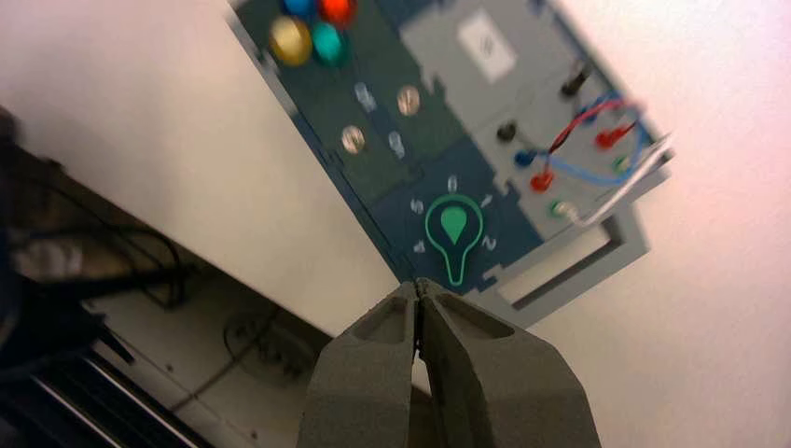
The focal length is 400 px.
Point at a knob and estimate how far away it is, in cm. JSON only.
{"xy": [453, 236], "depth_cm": 28.7}
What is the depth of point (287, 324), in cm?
73.5
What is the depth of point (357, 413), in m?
0.069
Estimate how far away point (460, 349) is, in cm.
8.4
